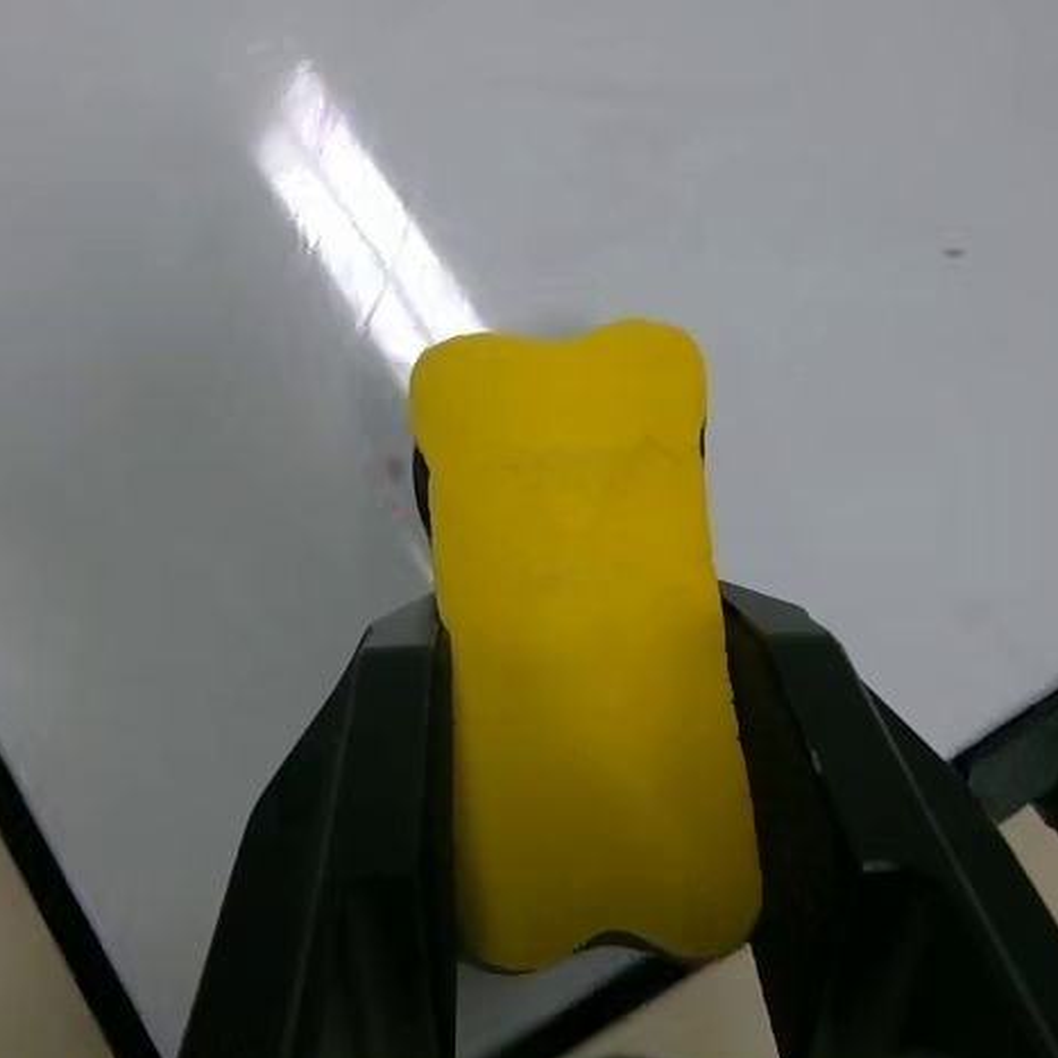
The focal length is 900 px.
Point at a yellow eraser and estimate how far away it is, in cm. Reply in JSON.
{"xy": [569, 522], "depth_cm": 8.5}
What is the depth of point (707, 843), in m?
0.076
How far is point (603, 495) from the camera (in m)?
0.086
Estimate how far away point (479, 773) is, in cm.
7.9
